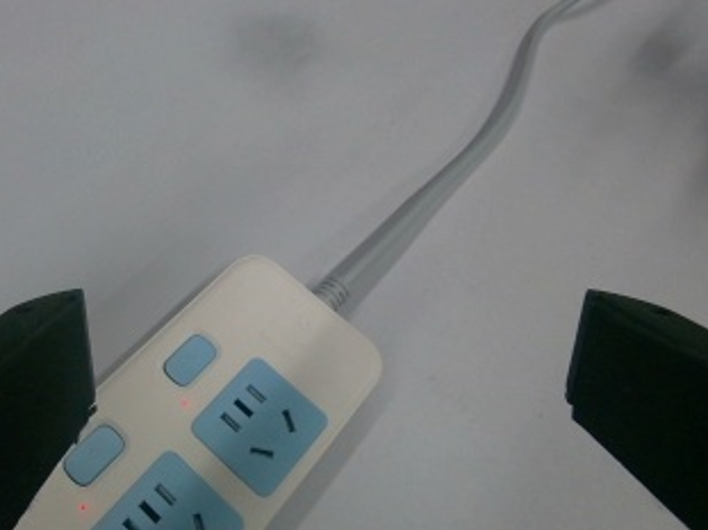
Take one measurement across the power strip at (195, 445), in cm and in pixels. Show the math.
Physical span: about 7.0 cm
Edges: (109, 378), (278, 509)
Span in the image = sqrt((278 - 109)^2 + (509 - 378)^2) = 214 px
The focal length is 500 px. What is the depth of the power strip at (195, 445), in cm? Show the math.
Distance = focal length * physical span / span in the image = 500 * 7.0 / 214 = 16.4 cm
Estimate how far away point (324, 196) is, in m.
0.25
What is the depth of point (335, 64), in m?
0.29
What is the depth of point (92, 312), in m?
0.21
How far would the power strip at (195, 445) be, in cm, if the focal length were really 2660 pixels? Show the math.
Distance = focal length * physical span / span in the image = 2660 * 7.0 / 214 = 87.0 cm
